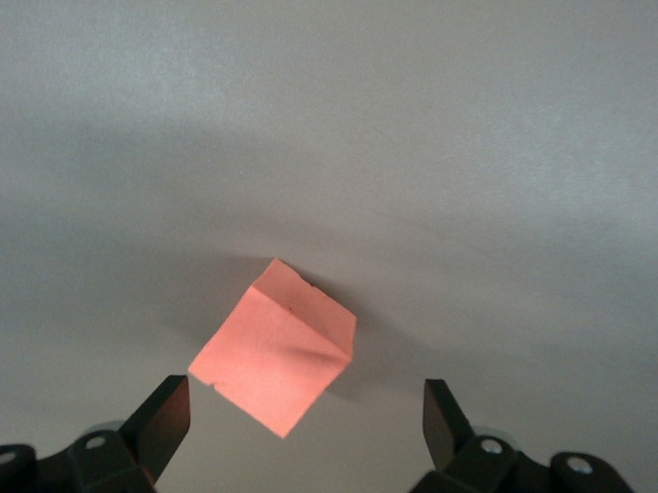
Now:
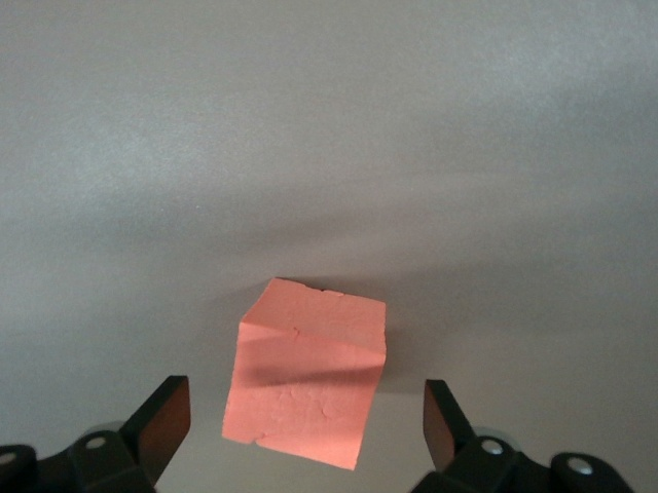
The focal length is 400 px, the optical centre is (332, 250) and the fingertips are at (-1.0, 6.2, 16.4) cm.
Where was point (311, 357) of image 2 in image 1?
[292, 336]
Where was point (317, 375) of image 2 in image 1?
[290, 352]
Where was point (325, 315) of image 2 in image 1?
[312, 307]
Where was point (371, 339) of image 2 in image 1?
[343, 341]
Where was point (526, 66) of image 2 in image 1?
[542, 188]
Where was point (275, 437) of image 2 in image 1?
[232, 387]
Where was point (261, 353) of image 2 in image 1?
[255, 317]
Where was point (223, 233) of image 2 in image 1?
[252, 204]
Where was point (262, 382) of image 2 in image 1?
[244, 340]
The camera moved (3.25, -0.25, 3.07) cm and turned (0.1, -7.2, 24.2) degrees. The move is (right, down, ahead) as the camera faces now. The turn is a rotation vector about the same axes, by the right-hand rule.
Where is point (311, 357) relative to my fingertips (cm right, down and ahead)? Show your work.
Match in image 1: (292, 336)
Lens distortion: small
With the camera's turn undone = (292, 336) rotated by (-0.1, 7.2, -24.2) degrees = (380, 335)
Disparity in x = 380 - 311 = 69 px
Pixels from centre = 380 - 332 = 48 px
Depth = (focal length * move right - pixels from centre * move ahead) / disparity = (400 * 3.25 - 48 * 3.07) / 69 = (1300 - 147.36) / 69 = 1152.64 / 69 = 16.7 cm
Right of the camera = (x - centre x) * depth / focal length = (311 - 332) * 16.7 / 400 = -0.9 cm
Down from the camera = (y - centre y) * depth / focal length = (357 - 250) * 16.7 / 400 = 4.5 cm
From the fingertips = (right, down, depth) - fingertips = (-0.9, 4.5, 16.7) - (-1.0, 6.2, 16.4) = (0.1, -1.7, 0.3) cm
Would closing now pinch that exact spot? maybe
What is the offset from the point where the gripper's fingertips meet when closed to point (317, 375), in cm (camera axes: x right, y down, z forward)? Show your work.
Match in image 1: (290, 352)
Lens distortion: small
With the camera's turn undone = (290, 352) rotated by (-0.1, 7.2, -24.2) degrees = (385, 351)
Disparity in x = 385 - 317 = 68 px
Pixels from centre = 385 - 332 = 53 px
Depth = (focal length * move right - pixels from centre * move ahead) / disparity = (400 * 3.25 - 53 * 3.07) / 68 = (1300 - 162.71) / 68 = 1137.29 / 68 = 16.7 cm
Right of the camera = (x - centre x) * depth / focal length = (317 - 332) * 16.7 / 400 = -0.6 cm
Down from the camera = (y - centre y) * depth / focal length = (375 - 250) * 16.7 / 400 = 5.2 cm
From the fingertips = (right, down, depth) - fingertips = (-0.6, 5.2, 16.7) - (-1.0, 6.2, 16.4) = (0.4, -1.0, 0.3) cm
Would closing now pinch that exact spot? yes
